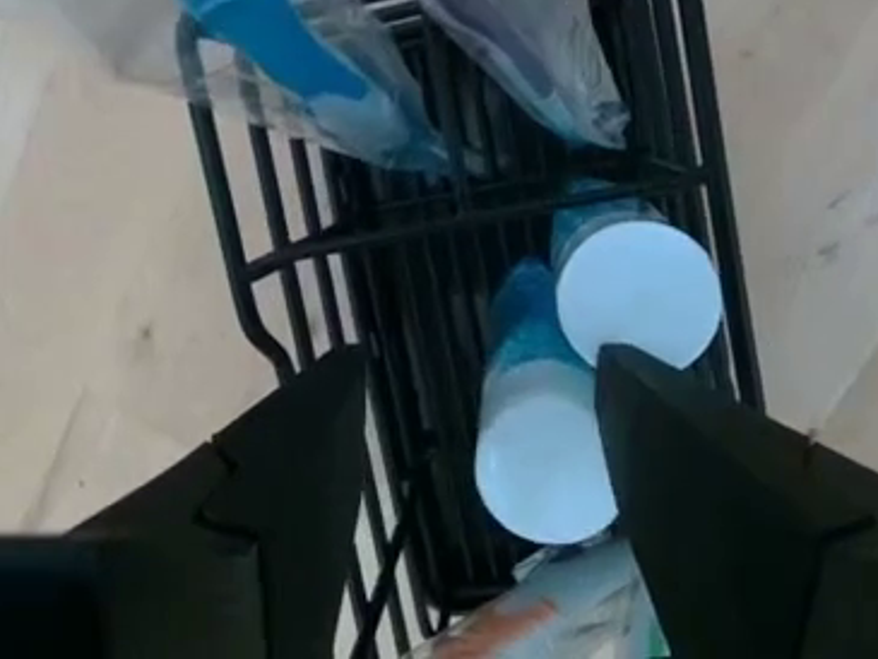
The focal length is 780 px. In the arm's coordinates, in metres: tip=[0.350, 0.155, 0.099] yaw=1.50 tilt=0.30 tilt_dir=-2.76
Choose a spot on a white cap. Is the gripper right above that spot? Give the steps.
White cap: at (540, 465)
Where the gripper would land: (494, 283)
Gap right in the image ≈ 0.009 m
Gap up in the image ≈ -0.015 m
Image right, in the arm's axes = (cos(yaw), sin(yaw)) = (cos(1.50), sin(1.50)) = (0.071, 0.997)
Image up, in the arm's axes = (-sin(yaw), cos(yaw)) = (-0.997, 0.071)
Move = gap right × image right + gap up × image up = 0.009 × (0.071, 0.997) + (-0.015) × (-0.997, 0.071) = (0.016, 0.008) m
Goal = tip + move = (0.350, 0.155) + (0.016, 0.008) = (0.366, 0.163) m
Distance to move = √(0.016² + 0.008²) = 0.018 m
Lined up (within 0.02 m)? 0.018 < 0.02, so yes
